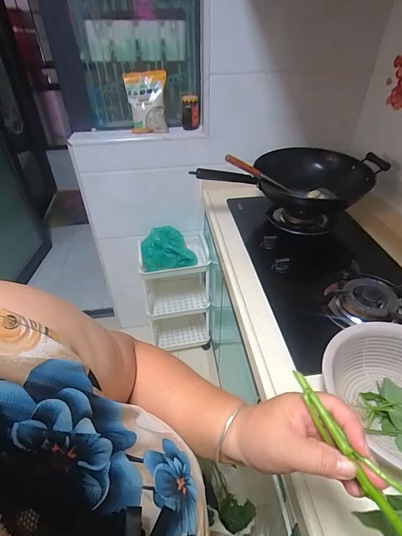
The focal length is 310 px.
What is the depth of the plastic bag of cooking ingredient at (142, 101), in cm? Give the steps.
Endpoints: (146, 70), (145, 133)
True size ≈ 24.2 cm
Apparent size = √((146 - 145)² + (133 - 70)²) = 63 px
Depth = focal length × true size / apparent size = 310 × 24.2 / 63 = 119.1 cm
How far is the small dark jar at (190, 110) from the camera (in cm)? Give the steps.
Endpoints: (189, 94), (191, 130)
True size ≈ 14.3 cm
Apparent size = √((191 - 189)² + (130 - 94)²) = 36 px
Depth = focal length × true size / apparent size = 310 × 14.3 / 36 = 123.1 cm
